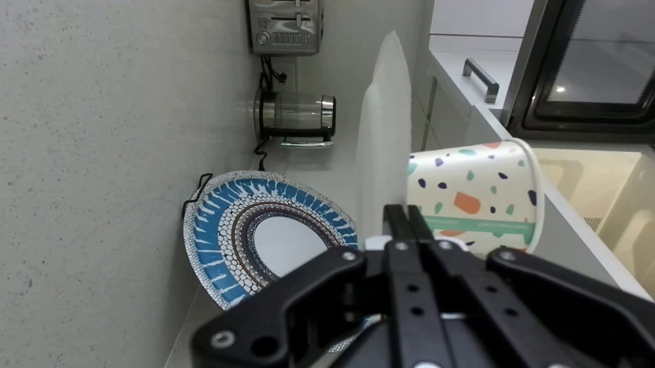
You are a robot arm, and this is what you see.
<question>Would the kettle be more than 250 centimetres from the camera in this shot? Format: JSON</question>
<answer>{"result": false}</answer>
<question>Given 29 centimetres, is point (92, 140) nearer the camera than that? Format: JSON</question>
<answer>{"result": false}</answer>
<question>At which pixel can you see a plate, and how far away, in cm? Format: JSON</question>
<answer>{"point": [290, 242], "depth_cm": 73.7}</answer>
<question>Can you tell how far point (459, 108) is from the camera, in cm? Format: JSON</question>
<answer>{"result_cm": 72.4}</answer>
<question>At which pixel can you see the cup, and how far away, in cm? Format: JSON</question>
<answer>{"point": [471, 189], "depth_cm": 20.3}</answer>
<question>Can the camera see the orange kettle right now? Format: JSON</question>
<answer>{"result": false}</answer>
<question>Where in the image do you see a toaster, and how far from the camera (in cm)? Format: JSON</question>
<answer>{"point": [285, 27], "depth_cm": 99.4}</answer>
